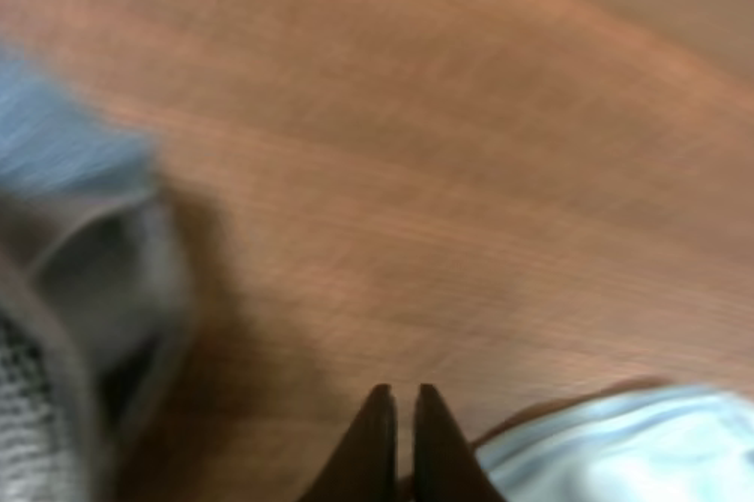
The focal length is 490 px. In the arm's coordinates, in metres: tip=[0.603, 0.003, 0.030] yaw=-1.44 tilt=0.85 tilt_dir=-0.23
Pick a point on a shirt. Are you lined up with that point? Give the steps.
Shirt: at (679, 445)
Where the gripper would land if lowered straight down: (349, 405)
Error right in the picture ≈ 0.119 m
Error up in the picture ≈ -0.014 m
Picture right, in the arm's axes = (cos(yaw), sin(yaw)) = (cos(-1.44), sin(-1.44)) = (0.130, -0.991)
Picture up, in the arm's axes = (-sin(yaw), cos(yaw)) = (0.991, 0.130)
Move = error right × picture right + error up × picture up = 0.119 × (0.130, -0.991) + (-0.014) × (0.991, 0.130) = (0.002, -0.120) m
New position = tip + move = (0.603, 0.003) + (0.002, -0.120) = (0.605, -0.117) m
Distance to move = √(0.002² + (-0.120)²) = 0.120 m
Lined up (within 0.02 m)? 0.120 ≥ 0.02, so no
